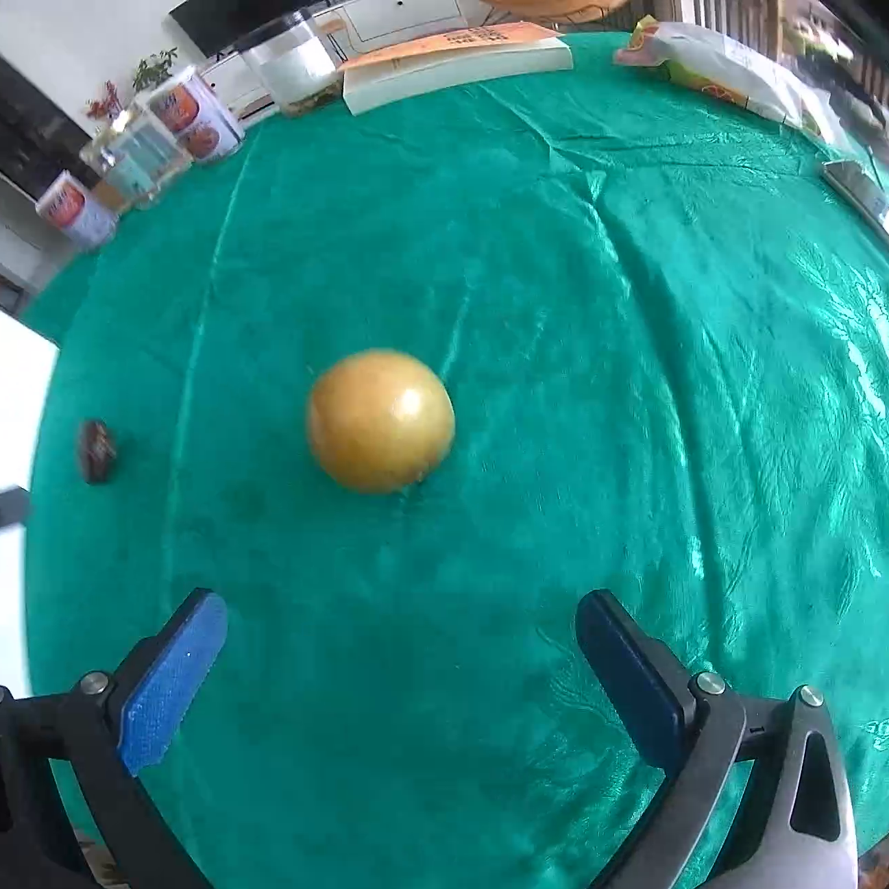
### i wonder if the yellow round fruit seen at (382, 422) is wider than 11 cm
no

